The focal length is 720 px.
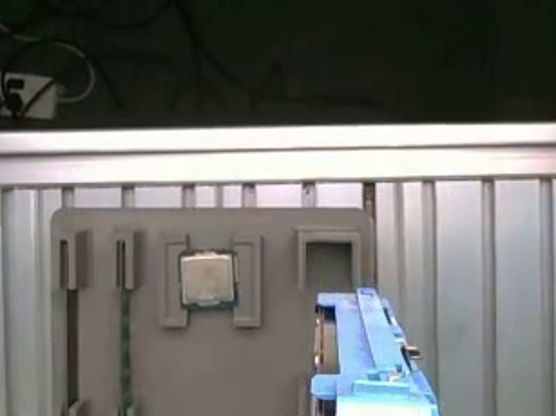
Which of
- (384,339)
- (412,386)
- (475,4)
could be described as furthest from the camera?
(475,4)

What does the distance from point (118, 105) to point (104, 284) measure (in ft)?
2.957

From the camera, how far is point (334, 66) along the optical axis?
1304 millimetres

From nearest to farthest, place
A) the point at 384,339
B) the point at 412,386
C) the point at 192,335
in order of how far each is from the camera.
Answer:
1. the point at 412,386
2. the point at 384,339
3. the point at 192,335

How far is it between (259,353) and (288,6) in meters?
0.949

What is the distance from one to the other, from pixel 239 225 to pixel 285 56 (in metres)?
0.886

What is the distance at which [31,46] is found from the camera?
132.7 cm

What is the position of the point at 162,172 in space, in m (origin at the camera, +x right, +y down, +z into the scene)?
(-0.076, -0.024, 0.481)

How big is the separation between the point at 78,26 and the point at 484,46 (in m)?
0.746

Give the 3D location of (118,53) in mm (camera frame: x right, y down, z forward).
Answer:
(-289, -284, 1321)

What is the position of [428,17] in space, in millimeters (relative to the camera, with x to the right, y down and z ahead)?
(278, -352, 1290)

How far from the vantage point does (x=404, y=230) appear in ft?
1.565

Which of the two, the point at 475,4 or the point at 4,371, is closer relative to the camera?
the point at 4,371

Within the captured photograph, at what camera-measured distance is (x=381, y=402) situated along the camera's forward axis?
0.438ft

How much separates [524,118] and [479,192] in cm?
89.7

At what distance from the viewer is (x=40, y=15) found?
132.3 centimetres

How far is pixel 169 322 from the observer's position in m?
0.466

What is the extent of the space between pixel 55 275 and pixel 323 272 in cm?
16.8

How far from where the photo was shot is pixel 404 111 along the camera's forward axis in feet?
4.281

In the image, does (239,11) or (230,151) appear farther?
(239,11)

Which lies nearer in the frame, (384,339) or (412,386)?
(412,386)

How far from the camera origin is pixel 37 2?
4.338 feet

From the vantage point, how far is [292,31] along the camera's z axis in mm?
1304
